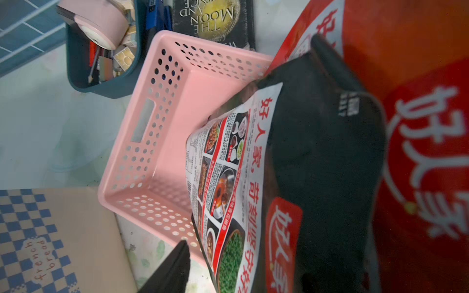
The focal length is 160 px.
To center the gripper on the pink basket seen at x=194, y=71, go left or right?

Relative to the end effector, the pink basket seen at x=194, y=71 falls on the left.

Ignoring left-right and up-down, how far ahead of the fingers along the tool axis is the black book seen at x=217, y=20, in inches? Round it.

The remaining forward travel before the fingers are even with the black book seen at x=217, y=20 is 12 inches.

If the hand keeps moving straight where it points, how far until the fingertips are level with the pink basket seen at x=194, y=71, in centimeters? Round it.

The axial distance from the jaws to the pink basket seen at x=194, y=71 is 28 centimeters.

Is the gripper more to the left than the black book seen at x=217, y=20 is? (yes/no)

no

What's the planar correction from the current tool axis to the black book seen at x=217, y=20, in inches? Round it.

To line the gripper up with the black book seen at x=217, y=20 in its own frame, it should move 1 inch to the left and 6 inches up.

